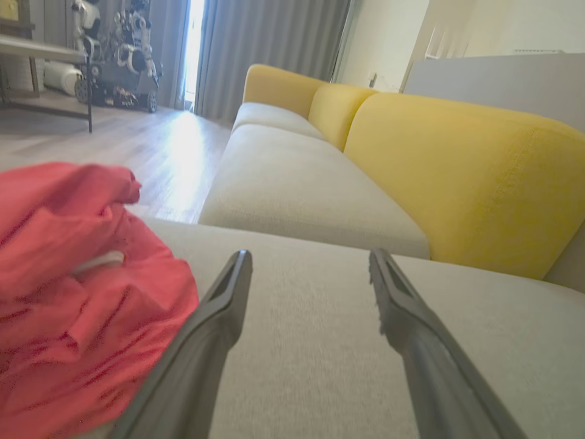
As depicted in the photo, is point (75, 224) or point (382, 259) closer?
point (382, 259)

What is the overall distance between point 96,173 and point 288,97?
9.080ft

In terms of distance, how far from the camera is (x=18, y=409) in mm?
169

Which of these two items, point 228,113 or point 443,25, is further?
point 228,113

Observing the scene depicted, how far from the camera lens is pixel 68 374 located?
18.3 cm

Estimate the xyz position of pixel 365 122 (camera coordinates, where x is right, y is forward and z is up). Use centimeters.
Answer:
(35.5, 143.5, 46.4)

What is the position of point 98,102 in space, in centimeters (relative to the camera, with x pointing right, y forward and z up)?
(-176.2, 279.2, 106.2)

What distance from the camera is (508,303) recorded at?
0.428 meters

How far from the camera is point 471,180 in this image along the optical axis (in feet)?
2.282

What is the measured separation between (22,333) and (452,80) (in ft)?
5.401

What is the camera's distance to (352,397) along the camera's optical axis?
0.234m

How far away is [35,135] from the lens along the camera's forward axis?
1.714 meters

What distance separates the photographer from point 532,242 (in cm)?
68.2

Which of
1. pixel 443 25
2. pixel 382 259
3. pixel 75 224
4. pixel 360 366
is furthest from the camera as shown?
pixel 443 25

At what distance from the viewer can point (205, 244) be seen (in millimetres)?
410

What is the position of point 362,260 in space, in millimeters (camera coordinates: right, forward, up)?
(110, 458, -64)

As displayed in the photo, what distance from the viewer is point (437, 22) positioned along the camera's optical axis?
1.676m

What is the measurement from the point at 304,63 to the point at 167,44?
1487 mm

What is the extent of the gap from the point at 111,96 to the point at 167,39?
95.3cm

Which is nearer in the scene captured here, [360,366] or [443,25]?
[360,366]

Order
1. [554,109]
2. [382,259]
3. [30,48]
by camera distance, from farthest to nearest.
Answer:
[30,48] → [554,109] → [382,259]

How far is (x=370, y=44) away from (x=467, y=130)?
6.819ft

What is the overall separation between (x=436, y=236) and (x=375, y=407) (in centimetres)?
64.4
